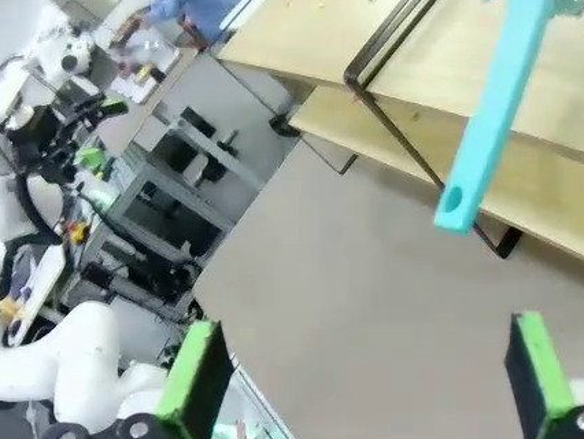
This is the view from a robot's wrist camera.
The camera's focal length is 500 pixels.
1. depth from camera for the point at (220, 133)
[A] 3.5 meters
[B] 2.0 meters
[A]
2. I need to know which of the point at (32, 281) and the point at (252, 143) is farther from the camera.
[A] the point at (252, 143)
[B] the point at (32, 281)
[A]
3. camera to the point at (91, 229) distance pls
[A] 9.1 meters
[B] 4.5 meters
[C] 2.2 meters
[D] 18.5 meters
[C]
